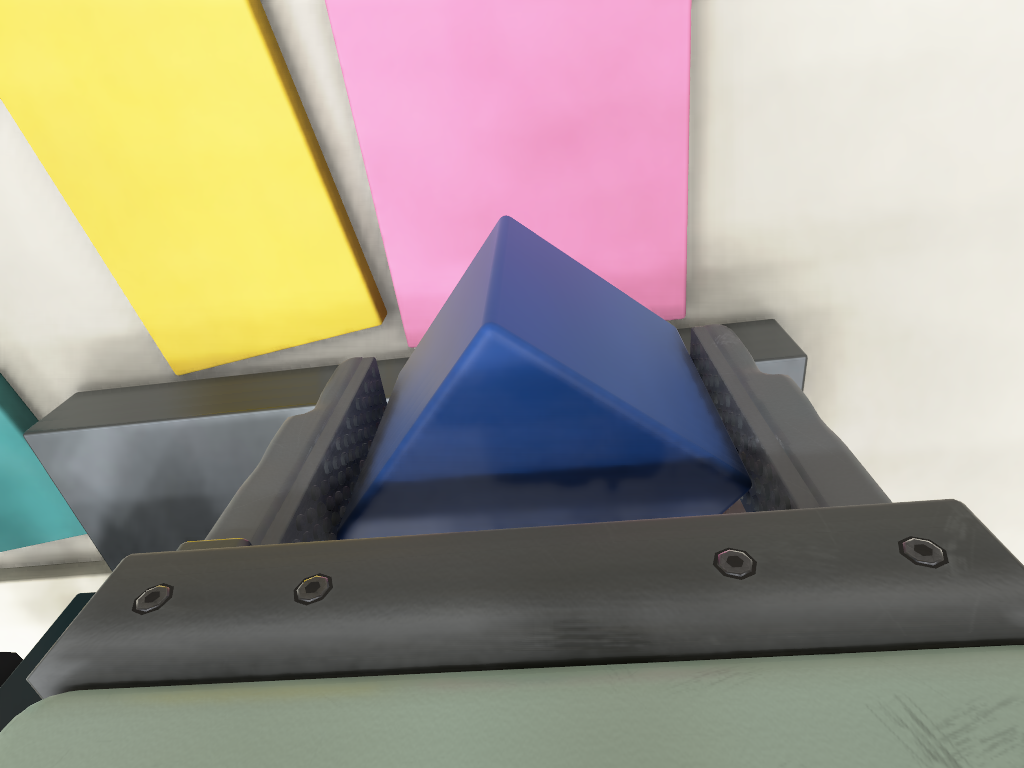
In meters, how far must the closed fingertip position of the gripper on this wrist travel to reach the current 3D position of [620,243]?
0.112

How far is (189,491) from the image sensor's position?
29.2 cm

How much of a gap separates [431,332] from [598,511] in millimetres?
69

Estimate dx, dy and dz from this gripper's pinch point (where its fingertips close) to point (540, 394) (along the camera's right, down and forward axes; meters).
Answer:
(-0.001, 0.005, -0.063)

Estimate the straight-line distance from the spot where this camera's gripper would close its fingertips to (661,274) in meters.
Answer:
0.120

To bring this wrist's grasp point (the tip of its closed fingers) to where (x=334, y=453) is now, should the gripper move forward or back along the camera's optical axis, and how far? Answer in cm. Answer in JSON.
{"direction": "back", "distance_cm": 3.6}

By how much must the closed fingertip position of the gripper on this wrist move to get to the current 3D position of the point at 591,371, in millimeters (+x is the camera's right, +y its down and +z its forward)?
(8, 1, -60)

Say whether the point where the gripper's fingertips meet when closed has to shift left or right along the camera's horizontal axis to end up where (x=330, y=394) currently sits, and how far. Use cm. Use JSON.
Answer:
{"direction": "left", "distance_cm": 5.0}

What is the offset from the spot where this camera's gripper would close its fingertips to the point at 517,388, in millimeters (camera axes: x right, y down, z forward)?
(-5, 4, -64)

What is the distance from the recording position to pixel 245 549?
0.080 meters

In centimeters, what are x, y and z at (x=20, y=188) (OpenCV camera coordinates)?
(-21.7, -8.6, 26.0)

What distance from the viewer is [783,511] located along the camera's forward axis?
75 mm

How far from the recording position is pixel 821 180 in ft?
0.819

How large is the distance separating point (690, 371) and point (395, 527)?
7.7cm

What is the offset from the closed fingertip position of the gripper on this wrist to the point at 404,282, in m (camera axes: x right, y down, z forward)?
(-0.054, -0.042, 0.099)

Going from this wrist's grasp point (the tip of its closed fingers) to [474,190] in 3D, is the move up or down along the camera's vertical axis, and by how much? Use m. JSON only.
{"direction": "up", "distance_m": 0.076}

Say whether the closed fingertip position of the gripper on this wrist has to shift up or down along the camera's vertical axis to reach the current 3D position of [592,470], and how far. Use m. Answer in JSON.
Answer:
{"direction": "down", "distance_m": 0.019}

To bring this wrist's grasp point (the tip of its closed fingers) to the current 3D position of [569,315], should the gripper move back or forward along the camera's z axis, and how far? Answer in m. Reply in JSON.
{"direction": "back", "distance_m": 0.043}

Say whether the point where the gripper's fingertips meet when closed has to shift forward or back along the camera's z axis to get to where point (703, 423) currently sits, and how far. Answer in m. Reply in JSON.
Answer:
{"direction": "back", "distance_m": 0.045}

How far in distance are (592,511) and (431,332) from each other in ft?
0.226
